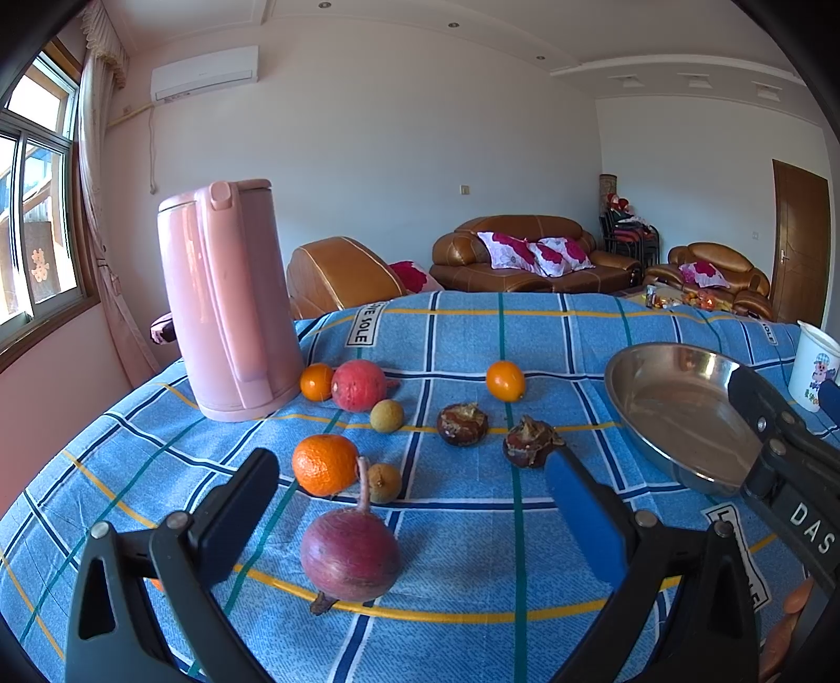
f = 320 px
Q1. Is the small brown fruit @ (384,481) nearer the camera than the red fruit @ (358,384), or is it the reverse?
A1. The small brown fruit

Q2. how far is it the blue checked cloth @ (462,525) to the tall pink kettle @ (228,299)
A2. About 8.4 in

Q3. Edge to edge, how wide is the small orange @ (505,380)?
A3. About 1.6 in

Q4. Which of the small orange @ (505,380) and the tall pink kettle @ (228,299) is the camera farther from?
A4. The small orange

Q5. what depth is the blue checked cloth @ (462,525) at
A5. About 6.9 in

